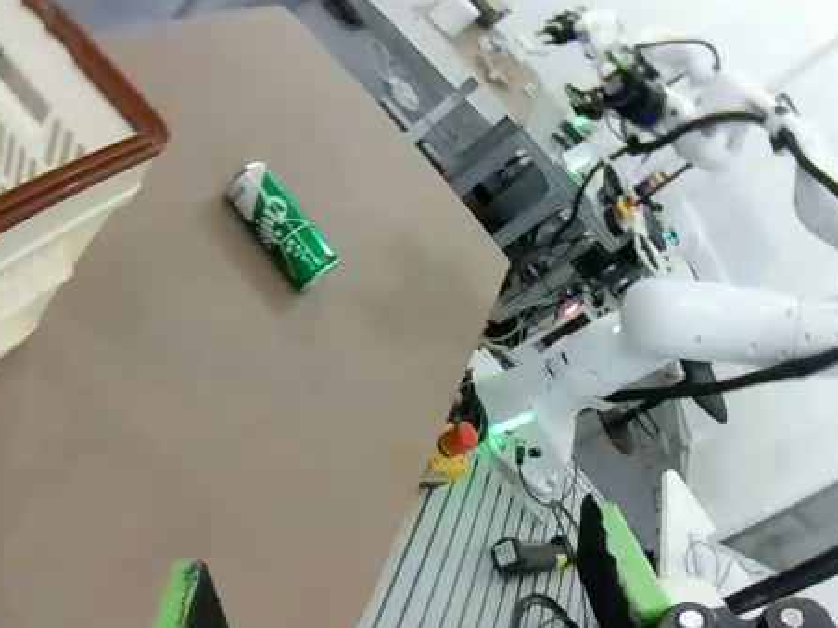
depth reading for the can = 64.9 centimeters
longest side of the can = 13.1 centimeters
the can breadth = 5.4 centimeters
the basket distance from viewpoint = 25.5 centimeters
